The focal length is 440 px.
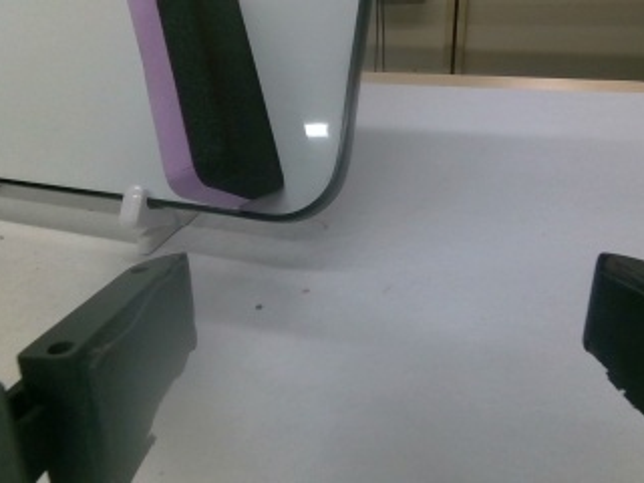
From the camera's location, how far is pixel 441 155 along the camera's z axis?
0.289 m

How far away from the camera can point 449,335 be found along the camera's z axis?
17.1 centimetres

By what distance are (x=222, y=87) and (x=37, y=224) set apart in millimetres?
176

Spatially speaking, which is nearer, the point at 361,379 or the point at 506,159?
the point at 361,379

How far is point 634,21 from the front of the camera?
1160 mm

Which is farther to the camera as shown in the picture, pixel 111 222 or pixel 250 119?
pixel 111 222

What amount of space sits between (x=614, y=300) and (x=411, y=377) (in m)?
0.089

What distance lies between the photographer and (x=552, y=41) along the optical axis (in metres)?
1.247

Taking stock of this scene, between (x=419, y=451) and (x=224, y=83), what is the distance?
0.500 ft

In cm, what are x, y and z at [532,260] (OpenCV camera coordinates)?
(9.9, 0.9, 19.9)

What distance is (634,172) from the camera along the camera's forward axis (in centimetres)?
24.9

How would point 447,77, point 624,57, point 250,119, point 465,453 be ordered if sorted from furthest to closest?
1. point 624,57
2. point 447,77
3. point 250,119
4. point 465,453

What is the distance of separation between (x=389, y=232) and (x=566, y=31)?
4.417 ft

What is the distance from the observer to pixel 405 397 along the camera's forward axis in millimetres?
152

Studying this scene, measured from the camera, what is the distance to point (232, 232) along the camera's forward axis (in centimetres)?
24.5

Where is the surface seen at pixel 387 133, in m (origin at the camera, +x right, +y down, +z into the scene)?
(0.049, -0.080, 0.323)

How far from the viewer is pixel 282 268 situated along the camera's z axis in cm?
21.5

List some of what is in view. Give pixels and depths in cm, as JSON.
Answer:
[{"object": "eraser", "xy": [210, 99], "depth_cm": 16.5}]
